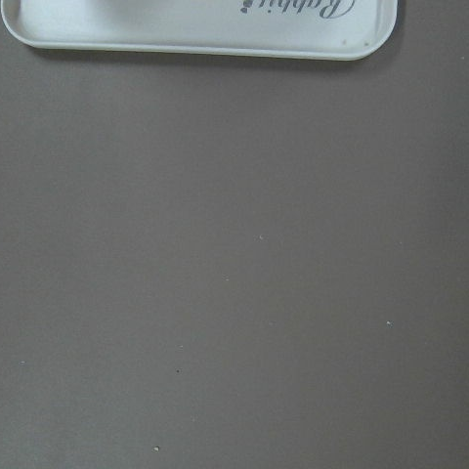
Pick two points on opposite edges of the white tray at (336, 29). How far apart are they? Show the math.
Real size ≈ 32.5 cm
Opposite edges: (9, 29), (392, 29)
Apparent size = 392 − 9 = 383 px
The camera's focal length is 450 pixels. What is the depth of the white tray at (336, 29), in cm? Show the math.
Distance = focal length × real size / apparent size = 450 × 32.5 / 383 = 38.2 cm
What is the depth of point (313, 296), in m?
0.36
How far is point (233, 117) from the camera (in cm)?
37.5
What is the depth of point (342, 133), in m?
0.36
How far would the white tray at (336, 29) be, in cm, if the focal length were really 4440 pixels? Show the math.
Distance = focal length × real size / apparent size = 4440 × 32.5 / 383 = 376.8 cm
